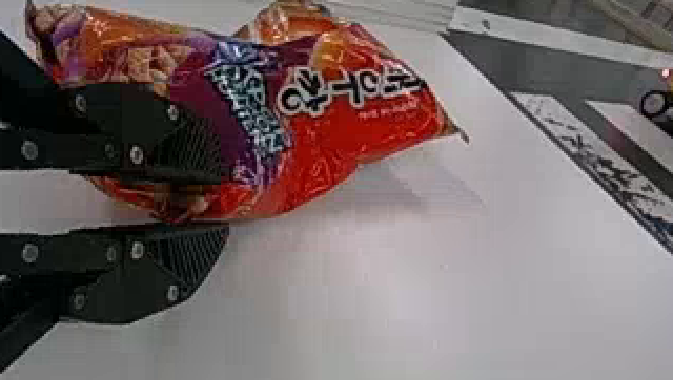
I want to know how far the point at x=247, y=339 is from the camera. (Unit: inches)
7.6
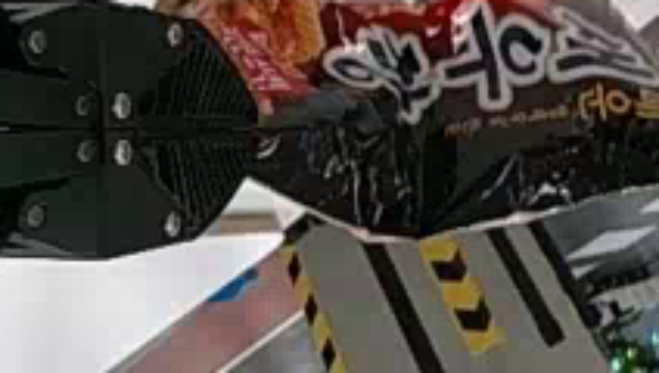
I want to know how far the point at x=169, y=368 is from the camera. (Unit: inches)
168.9
